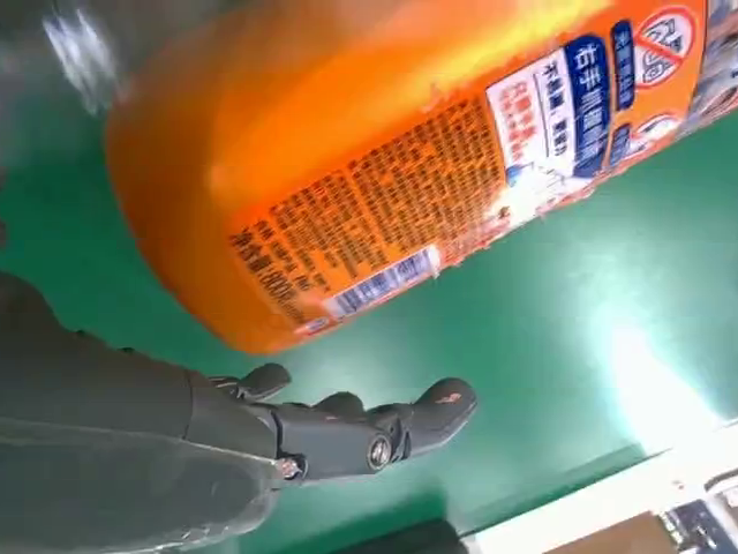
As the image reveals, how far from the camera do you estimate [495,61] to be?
91 mm

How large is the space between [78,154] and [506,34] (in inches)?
5.11

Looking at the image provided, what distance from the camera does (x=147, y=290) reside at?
0.20 meters

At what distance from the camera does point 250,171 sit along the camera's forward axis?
0.09 m

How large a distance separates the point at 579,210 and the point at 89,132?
0.689ft

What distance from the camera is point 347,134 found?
91mm

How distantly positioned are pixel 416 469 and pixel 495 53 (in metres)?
0.42

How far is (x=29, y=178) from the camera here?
0.15 m

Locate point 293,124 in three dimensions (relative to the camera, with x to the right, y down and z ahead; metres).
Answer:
(-0.014, -0.028, 0.090)

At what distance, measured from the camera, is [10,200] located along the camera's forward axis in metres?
0.15

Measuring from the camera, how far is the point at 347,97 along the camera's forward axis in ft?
0.29

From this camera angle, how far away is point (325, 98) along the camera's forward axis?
8.9cm

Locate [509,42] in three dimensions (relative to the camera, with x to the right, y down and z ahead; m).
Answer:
(0.025, -0.042, 0.090)

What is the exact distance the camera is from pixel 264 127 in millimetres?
90

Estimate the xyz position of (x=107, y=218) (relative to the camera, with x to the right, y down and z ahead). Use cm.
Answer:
(-9.2, -2.1, 17.1)
